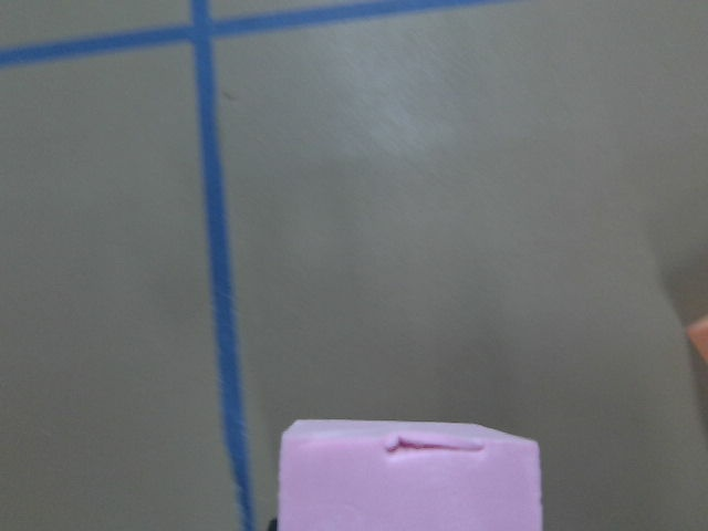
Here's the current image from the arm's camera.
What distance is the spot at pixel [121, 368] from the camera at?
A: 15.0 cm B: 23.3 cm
B
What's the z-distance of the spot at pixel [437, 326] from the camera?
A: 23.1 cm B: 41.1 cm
A
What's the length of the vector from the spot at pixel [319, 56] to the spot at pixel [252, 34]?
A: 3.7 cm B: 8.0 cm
A
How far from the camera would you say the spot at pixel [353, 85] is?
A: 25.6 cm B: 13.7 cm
A
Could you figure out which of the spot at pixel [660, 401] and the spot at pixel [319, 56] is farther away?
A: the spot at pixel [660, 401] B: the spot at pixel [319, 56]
B
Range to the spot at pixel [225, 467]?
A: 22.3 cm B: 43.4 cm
A
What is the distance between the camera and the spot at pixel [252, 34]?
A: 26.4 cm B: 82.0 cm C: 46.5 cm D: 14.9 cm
A
